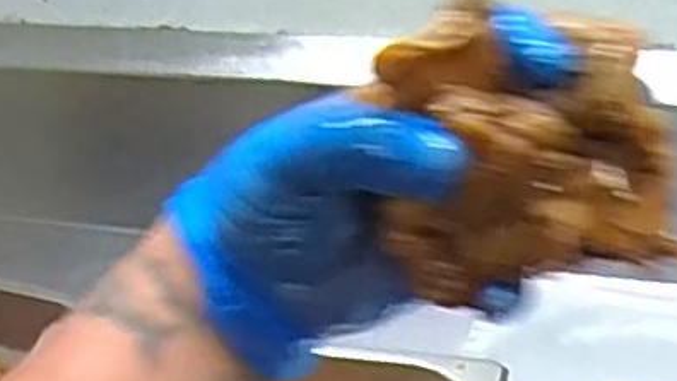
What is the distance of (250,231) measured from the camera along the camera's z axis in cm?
32.5

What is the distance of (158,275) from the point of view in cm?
32.9

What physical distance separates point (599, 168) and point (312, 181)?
0.092 meters

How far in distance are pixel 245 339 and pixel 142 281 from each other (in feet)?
0.126

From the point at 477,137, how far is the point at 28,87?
77.2cm

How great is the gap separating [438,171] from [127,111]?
725 millimetres

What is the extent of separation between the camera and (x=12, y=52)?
0.975 m

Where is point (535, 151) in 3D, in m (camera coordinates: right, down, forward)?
(0.058, -0.012, 0.291)

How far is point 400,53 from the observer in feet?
0.925

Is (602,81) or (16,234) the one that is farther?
(16,234)

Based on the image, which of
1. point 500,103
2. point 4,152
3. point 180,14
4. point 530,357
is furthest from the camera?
point 4,152

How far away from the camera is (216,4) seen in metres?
0.870

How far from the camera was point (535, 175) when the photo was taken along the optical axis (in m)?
0.295

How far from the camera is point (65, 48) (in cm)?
96.0

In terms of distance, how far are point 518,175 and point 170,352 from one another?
0.123m

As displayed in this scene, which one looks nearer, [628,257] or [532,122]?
[532,122]

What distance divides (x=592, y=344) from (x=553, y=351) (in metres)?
0.033

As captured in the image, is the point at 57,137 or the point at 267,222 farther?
the point at 57,137

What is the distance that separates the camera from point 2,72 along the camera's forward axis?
0.982 m

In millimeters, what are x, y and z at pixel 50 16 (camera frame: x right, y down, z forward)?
(-269, -163, 945)

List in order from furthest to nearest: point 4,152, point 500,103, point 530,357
point 4,152 → point 530,357 → point 500,103

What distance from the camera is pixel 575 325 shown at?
0.807m

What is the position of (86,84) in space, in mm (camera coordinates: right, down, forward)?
(-240, -101, 962)
